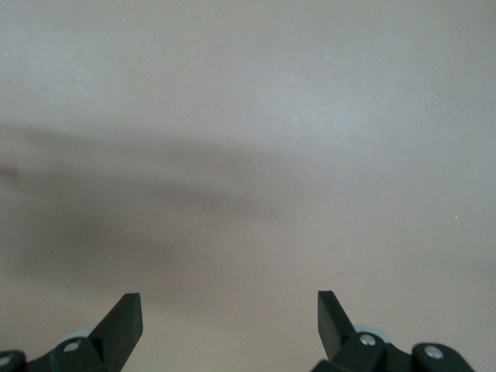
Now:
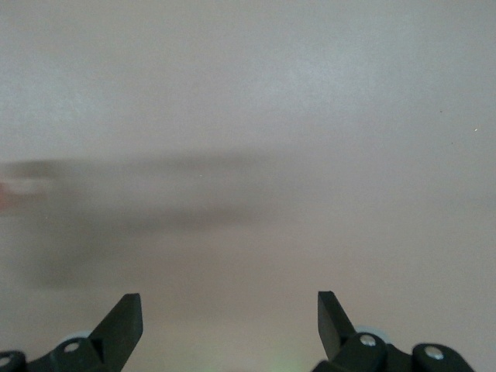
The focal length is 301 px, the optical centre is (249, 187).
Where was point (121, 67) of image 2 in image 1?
[128, 69]
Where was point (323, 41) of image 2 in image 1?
[331, 97]
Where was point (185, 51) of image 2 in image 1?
[196, 71]
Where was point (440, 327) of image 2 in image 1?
out of view
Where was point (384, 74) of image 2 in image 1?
[381, 143]
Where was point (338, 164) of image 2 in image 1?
[317, 217]
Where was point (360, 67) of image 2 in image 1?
[360, 131]
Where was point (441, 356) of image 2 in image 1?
on the gripper
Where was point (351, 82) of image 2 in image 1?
[348, 143]
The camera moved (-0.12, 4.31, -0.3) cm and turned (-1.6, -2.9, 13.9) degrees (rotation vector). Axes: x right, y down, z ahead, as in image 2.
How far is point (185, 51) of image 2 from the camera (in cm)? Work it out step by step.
Match in image 1: (196, 71)
Lens distortion: small
Without the rotation = (196, 71) rotated by (1.6, 2.9, -13.9) degrees = (184, 77)
Shift in y = 77 - 51 = 26 px
Pixels from centre = 77 - 187 = -110 px
Depth = (focal length * move down - pixels from centre * move ahead) / shift = (301 * 4.31 - (-110) * (-0.3)) / 26 = (1297.31 - 33) / 26 = 1264.31 / 26 = 48.6 cm
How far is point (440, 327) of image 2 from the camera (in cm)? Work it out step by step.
Match in image 1: out of view, so can't triangulate
Depth by eye: about 56.5 cm
